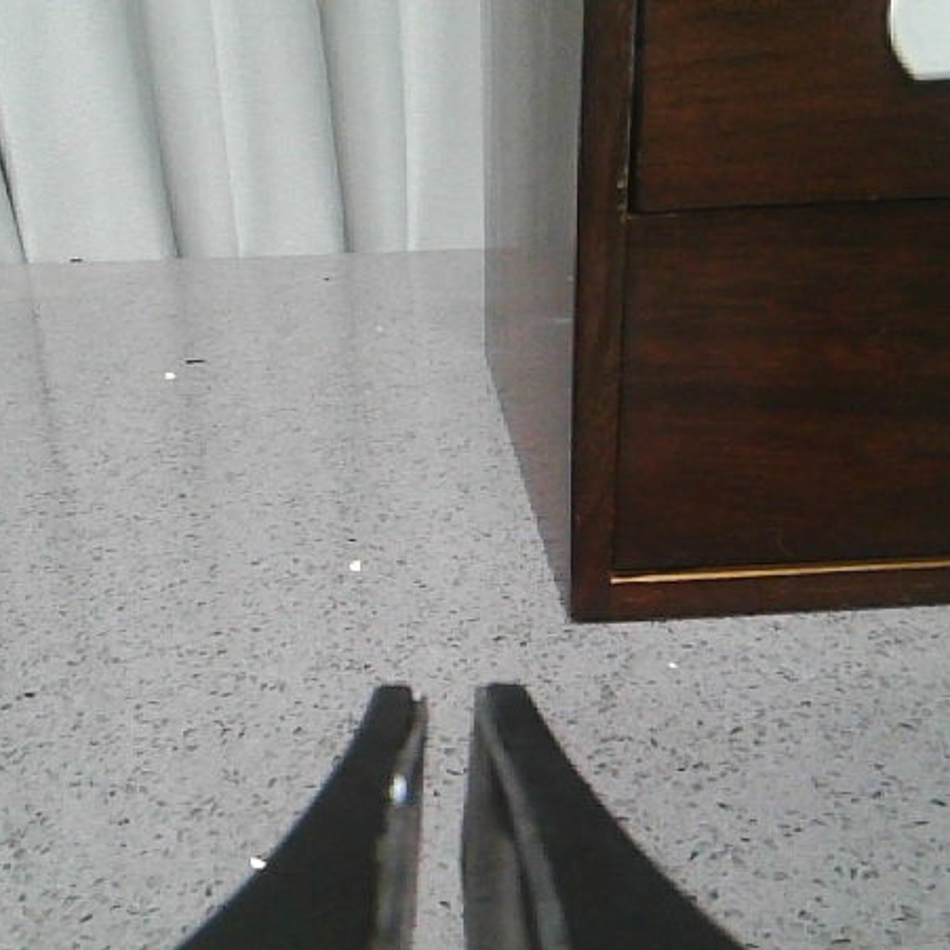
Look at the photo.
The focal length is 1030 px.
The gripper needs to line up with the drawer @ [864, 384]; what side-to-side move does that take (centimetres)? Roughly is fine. right by 11 centimetres
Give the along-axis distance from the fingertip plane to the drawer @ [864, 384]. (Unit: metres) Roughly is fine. about 0.16 metres
